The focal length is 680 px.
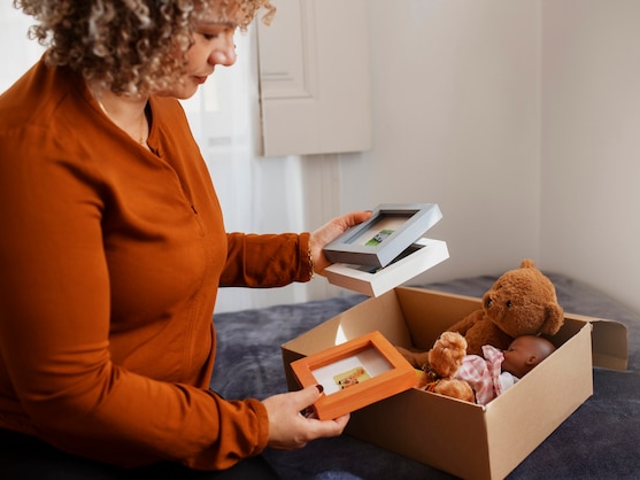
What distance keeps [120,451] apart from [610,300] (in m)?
1.22

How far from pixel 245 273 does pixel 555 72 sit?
1.10 metres

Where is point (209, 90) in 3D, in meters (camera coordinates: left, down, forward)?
(0.26, -0.36, 1.61)

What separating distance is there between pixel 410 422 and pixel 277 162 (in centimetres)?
91

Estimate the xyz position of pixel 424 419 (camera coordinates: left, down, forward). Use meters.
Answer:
(-0.15, 0.25, 0.95)

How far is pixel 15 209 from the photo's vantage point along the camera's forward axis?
68cm

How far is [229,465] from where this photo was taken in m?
0.83

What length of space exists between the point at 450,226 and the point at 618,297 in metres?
0.48

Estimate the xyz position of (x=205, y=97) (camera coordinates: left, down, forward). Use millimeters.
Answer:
(272, -338, 1599)

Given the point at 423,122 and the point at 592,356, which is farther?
the point at 423,122

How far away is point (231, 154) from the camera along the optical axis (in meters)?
1.66

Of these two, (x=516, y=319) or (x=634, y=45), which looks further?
(x=634, y=45)

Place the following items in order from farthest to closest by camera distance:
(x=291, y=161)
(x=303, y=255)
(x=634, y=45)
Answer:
(x=291, y=161) > (x=634, y=45) > (x=303, y=255)

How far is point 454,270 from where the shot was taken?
1924 millimetres

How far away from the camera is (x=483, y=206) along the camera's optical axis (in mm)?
1905

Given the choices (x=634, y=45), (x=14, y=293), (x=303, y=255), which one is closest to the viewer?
(x=14, y=293)

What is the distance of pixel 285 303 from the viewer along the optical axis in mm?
1808

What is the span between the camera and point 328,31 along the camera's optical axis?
1646 mm

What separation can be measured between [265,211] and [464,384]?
0.86 m

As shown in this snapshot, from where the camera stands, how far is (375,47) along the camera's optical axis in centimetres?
174

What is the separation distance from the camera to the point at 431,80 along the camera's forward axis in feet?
5.88

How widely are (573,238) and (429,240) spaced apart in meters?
0.83

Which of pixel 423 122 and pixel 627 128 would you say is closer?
pixel 627 128
